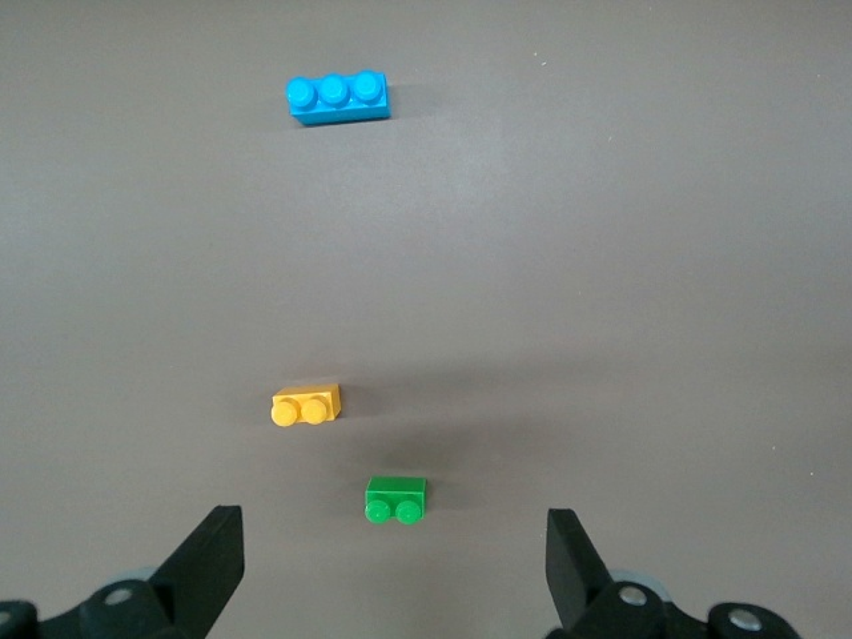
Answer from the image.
Please report the left/right offset of the yellow block from the gripper. Round it.
It's 5 in left.

fingertips to the yellow block, forward component along the gripper's pointing direction only? Round it.
Approximately 14 in.

